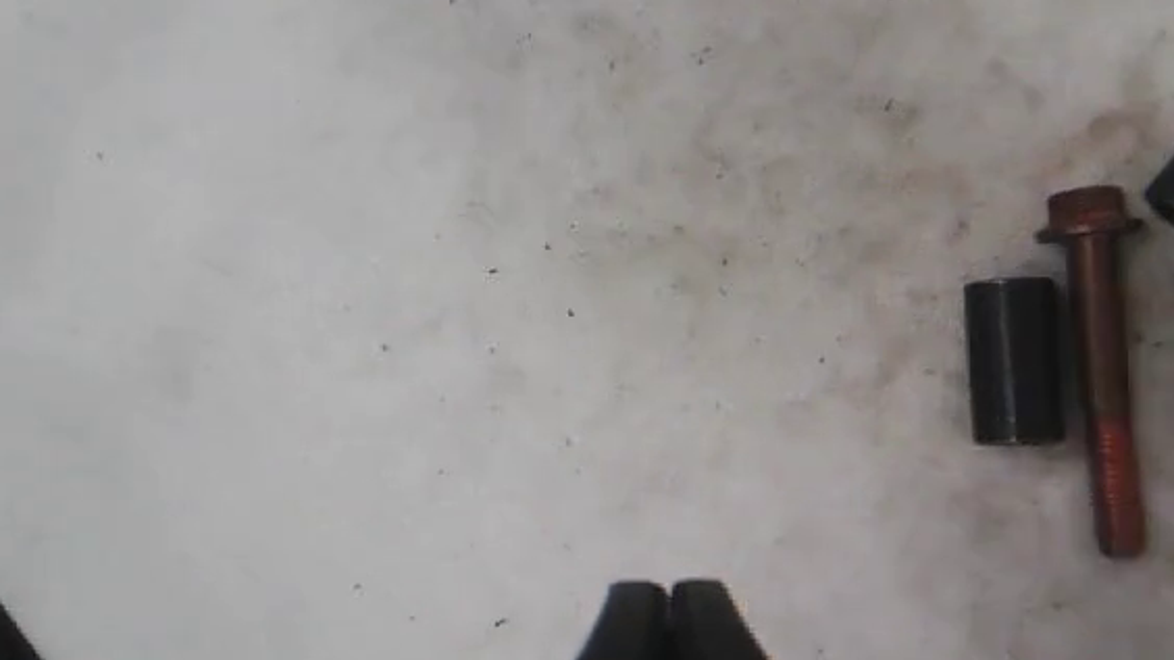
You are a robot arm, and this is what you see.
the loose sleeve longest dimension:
3 centimetres
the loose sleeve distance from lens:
21 centimetres
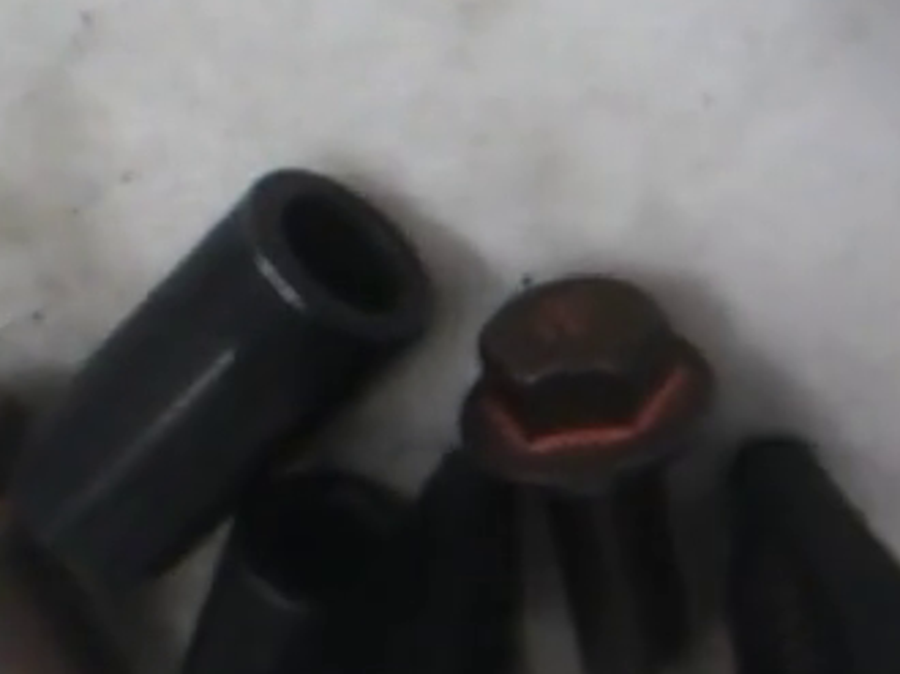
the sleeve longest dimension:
4 centimetres
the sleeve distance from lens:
10 centimetres
